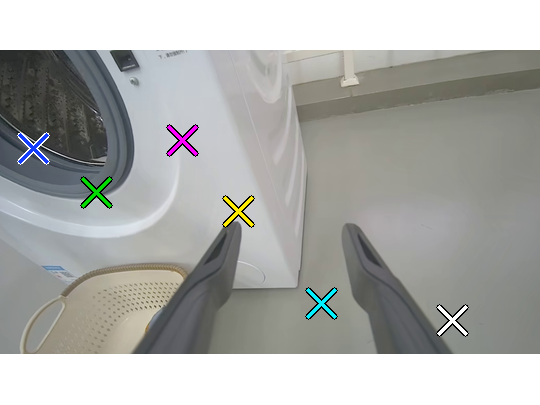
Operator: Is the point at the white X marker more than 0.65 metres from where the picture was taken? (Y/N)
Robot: N
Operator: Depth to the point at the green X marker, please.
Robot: ~0.402 metres
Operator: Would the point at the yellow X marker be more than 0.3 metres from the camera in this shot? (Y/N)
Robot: Y
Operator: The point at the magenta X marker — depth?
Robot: ~0.290 metres
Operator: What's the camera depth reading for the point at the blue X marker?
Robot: ~0.437 metres
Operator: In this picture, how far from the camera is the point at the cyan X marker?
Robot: ~0.481 metres
